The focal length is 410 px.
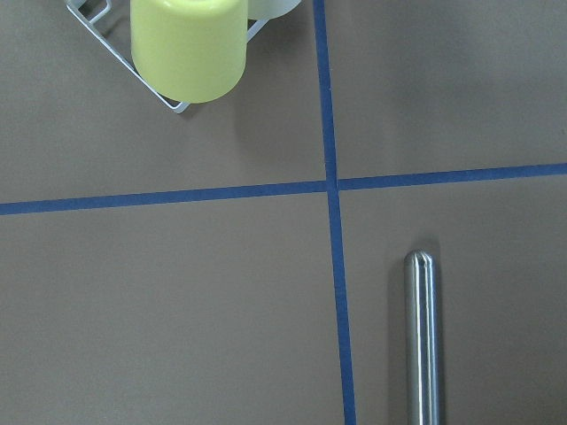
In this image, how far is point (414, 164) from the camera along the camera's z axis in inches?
14.02

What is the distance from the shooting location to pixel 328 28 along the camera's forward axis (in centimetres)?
35.9

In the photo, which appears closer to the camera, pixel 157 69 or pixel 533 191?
pixel 157 69

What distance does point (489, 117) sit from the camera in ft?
1.171

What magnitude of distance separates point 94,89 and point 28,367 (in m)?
0.246

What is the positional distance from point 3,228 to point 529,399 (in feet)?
1.559

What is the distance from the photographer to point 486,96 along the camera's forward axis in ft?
1.172

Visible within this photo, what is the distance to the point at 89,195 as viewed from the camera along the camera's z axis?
0.355m

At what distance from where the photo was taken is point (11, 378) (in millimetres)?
352

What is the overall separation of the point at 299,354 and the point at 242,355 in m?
0.048

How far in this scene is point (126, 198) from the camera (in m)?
0.355

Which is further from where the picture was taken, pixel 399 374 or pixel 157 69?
pixel 399 374

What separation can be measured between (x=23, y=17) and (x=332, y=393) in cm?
42.3

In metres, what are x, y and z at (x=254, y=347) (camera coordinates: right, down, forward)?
(-0.025, 0.113, 0.352)

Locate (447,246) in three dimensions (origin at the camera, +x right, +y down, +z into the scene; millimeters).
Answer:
(141, 27, 355)

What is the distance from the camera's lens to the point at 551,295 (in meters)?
0.353

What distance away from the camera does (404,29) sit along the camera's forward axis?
1.176 feet

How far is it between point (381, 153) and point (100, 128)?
0.244 meters

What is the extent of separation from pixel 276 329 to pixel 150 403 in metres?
0.125

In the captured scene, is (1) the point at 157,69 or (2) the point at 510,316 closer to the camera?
(1) the point at 157,69

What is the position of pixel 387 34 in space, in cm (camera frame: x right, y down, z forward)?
(9.0, -15.8, 35.8)
